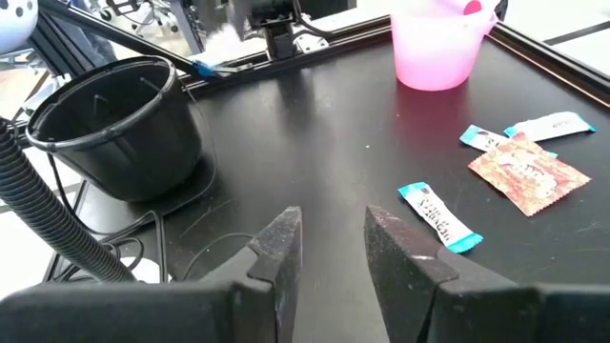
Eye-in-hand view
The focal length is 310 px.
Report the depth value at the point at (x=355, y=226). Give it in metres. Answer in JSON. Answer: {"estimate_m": 0.340}
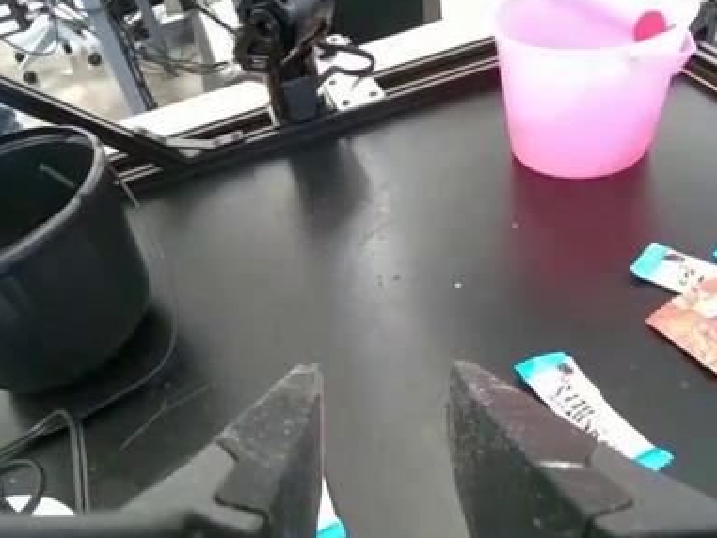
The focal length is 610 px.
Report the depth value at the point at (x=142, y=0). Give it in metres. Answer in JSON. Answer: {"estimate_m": 2.570}
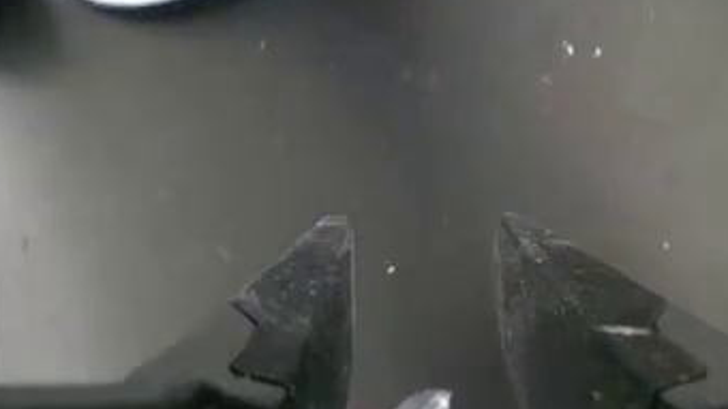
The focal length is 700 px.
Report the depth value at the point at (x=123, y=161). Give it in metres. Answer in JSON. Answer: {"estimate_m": 0.229}
